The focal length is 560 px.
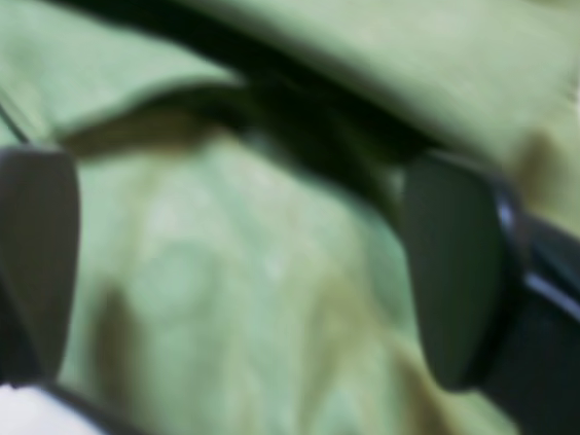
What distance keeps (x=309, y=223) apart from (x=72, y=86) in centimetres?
8.4

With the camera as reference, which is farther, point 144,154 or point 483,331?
point 144,154

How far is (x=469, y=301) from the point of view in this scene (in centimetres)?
8.3

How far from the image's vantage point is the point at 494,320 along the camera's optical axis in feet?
0.257

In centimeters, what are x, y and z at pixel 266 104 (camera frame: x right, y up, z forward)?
(-0.8, 3.7, 18.4)

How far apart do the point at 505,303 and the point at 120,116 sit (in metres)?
0.124

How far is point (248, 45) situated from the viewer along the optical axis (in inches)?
6.95

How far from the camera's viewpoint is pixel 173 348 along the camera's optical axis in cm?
15.7

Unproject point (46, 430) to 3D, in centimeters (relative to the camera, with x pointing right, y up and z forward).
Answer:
(-7.1, -6.2, 15.8)

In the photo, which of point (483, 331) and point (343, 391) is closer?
point (483, 331)

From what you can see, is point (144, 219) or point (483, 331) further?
point (144, 219)

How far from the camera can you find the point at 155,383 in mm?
158

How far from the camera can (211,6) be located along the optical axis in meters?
0.161

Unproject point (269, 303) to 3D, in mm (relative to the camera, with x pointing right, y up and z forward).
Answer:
(-7, -27, 174)

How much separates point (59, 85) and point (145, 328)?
0.248 feet

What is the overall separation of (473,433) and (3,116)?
17.3 centimetres

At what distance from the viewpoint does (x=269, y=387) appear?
168mm

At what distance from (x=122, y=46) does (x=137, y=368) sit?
0.318ft

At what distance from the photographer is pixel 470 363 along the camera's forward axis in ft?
0.274

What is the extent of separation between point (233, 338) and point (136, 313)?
3.2 centimetres

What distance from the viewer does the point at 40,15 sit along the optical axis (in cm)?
16.7
